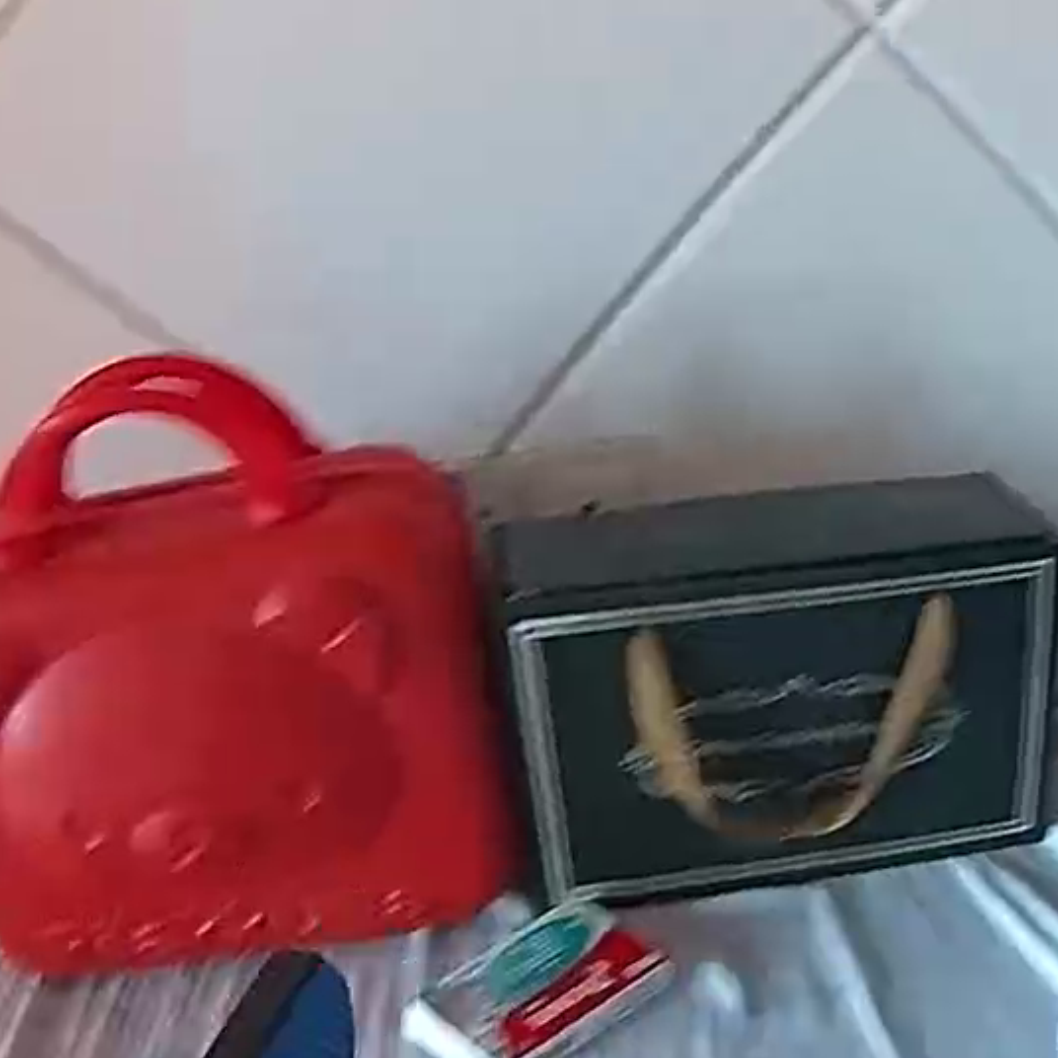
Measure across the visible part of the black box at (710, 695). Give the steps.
Physical span ≈ 26.7 cm
Edges: (513, 718), (1057, 656)
Apparent span = √((1057 − 513)² + (718 − 656)²) = 548 px
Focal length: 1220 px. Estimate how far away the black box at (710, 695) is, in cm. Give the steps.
Distance from the camera = focal length × physical span ÷ apparent span = 1220 × 26.7 ÷ 548 = 59.4 cm
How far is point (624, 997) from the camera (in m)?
0.535
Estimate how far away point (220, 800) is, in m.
0.502
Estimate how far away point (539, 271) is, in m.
0.700
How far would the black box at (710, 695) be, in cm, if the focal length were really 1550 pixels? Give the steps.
Distance from the camera = focal length × physical span ÷ apparent span = 1550 × 26.7 ÷ 548 = 75.5 cm
